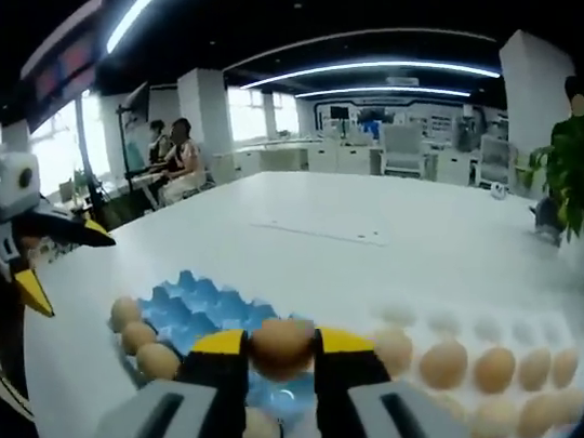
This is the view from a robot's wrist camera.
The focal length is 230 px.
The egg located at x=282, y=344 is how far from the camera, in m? 0.102 m
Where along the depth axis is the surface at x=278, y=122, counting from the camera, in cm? 601.9 cm
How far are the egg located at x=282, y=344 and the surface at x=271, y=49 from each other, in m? 4.376 m
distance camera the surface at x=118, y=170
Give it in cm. 333.9 cm
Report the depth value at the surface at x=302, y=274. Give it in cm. 31.8 cm
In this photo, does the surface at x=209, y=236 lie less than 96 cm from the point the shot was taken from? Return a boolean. true
